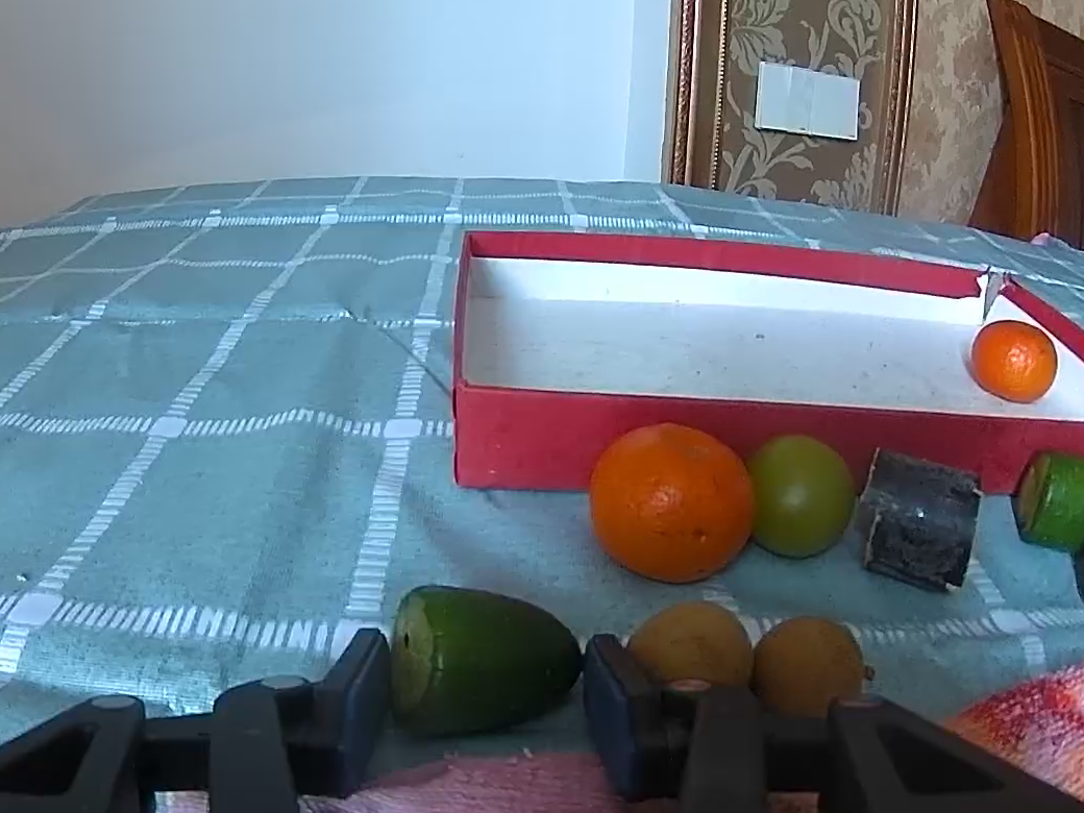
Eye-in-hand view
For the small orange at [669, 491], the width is 4.2 centimeters.
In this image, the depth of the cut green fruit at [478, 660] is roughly 13.7 centimeters.
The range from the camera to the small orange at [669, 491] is 18.4 centimeters.
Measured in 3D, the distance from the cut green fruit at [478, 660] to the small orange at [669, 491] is 7.1 centimeters.
